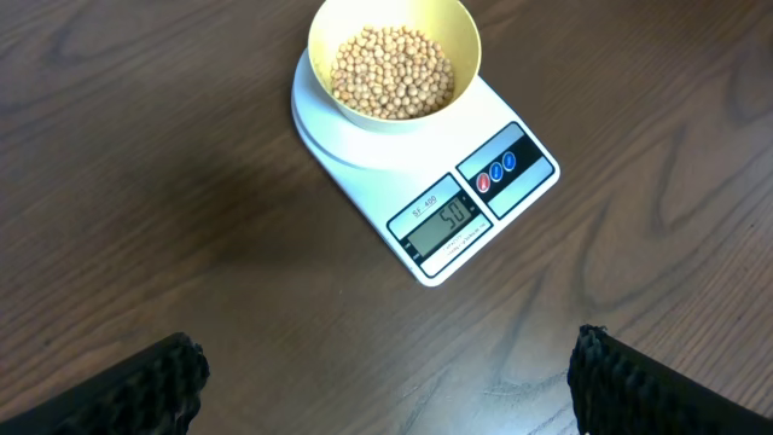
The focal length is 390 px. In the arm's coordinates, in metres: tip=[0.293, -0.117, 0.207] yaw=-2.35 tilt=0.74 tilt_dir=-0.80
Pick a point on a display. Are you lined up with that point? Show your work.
Display: pixel (447, 221)
Spot straight below the gripper: (380, 340)
Gap right in the picture ≈ 0.049 m
Gap up in the picture ≈ 0.089 m
Picture right, in the arm's axes = (cos(yaw), sin(yaw)) = (cos(-2.35), sin(-2.35)) = (-0.703, -0.711)
Picture up, in the arm's axes = (-sin(yaw), cos(yaw)) = (0.711, -0.703)
Move = gap right · picture right + gap up · picture up = 0.049 · (-0.703, -0.711) + 0.089 · (0.711, -0.703) = (0.029, -0.097) m
Goal = tip + move = (0.293, -0.117) + (0.029, -0.097) = (0.322, -0.214) m
Length of the move = √(0.029² + (-0.097)²) = 0.101 m
Lined up (within 0.02 m)? 0.101 ≥ 0.02, so no
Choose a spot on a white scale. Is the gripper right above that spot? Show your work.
White scale: pixel (441, 181)
Spot straight below the gripper: (380, 340)
Gap right in the picture ≈ 0.045 m
Gap up in the picture ≈ 0.121 m
Picture right, in the arm's axes = (cos(yaw), sin(yaw)) = (cos(-2.35), sin(-2.35)) = (-0.703, -0.711)
Picture up, in the arm's axes = (-sin(yaw), cos(yaw)) = (0.711, -0.703)
Move = gap right · picture right + gap up · picture up = 0.045 · (-0.703, -0.711) + 0.121 · (0.711, -0.703) = (0.054, -0.117) m
Goal = tip + move = (0.293, -0.117) + (0.054, -0.117) = (0.347, -0.234) m
Length of the move = √(0.054² + (-0.117)²) = 0.129 m
Lined up (within 0.02 m)? 0.129 ≥ 0.02, so no
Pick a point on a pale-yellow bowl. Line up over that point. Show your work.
Pale-yellow bowl: pixel (344, 25)
Spot straight below the gripper: (380, 340)
Gap right in the picture ≈ -0.033 m
Gap up in the picture ≈ 0.229 m
Picture right, in the arm's axes = (cos(yaw), sin(yaw)) = (cos(-2.35), sin(-2.35)) = (-0.703, -0.711)
Picture up, in the arm's axes = (-sin(yaw), cos(yaw)) = (0.711, -0.703)
Move = gap right · picture right + gap up · picture up = -0.033 · (-0.703, -0.711) + 0.229 · (0.711, -0.703) = (0.186, -0.138) m
Goal = tip + move = (0.293, -0.117) + (0.186, -0.138) = (0.479, -0.255) m
Length of the move = √(0.186² + (-0.138)²) = 0.232 m
Lined up already (within 0.02 m)? 0.232 ≥ 0.02, so no
